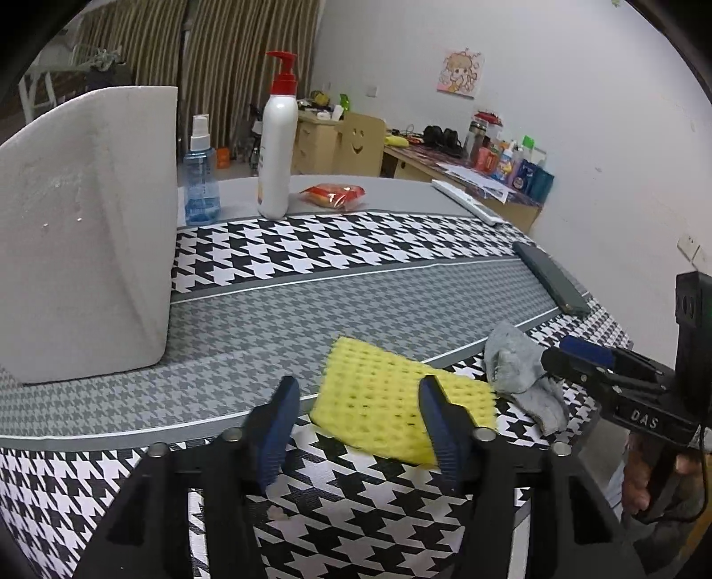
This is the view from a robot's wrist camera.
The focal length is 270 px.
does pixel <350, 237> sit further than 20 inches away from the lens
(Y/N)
N.
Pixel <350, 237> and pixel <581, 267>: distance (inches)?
About 42.0 inches.
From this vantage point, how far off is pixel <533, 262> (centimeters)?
I'd estimate 34.5 centimeters.
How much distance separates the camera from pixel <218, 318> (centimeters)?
18.1 centimeters, roughly.
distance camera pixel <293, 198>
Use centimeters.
It's about 35.3 centimeters away.
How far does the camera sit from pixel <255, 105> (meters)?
Roughly 2.556 meters.
